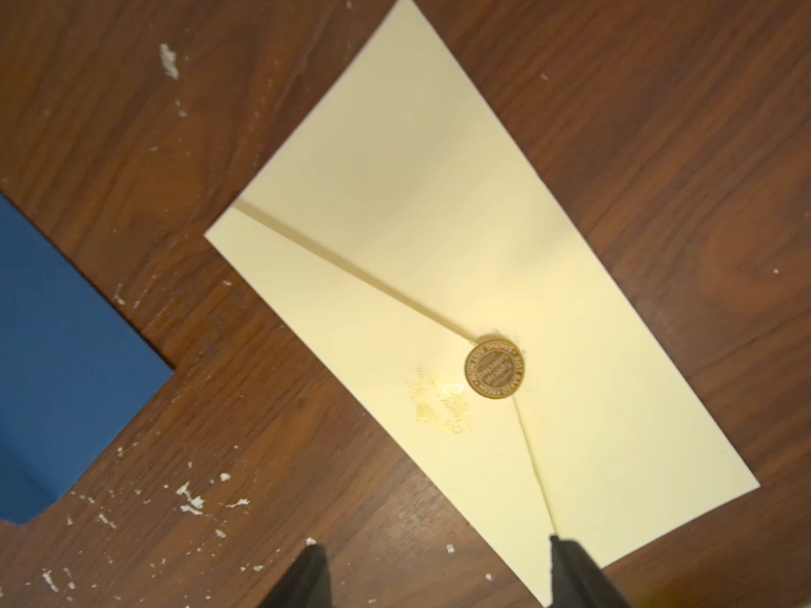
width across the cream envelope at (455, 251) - 11 centimeters
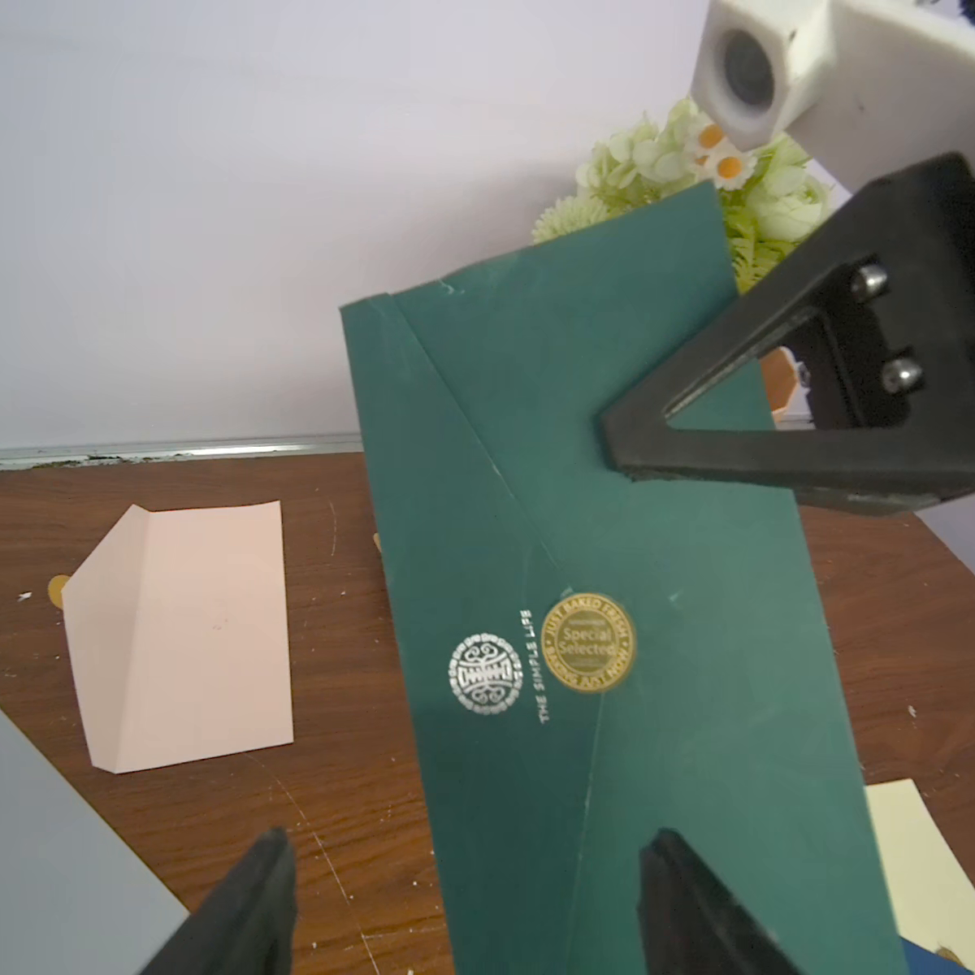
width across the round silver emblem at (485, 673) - 2 centimeters
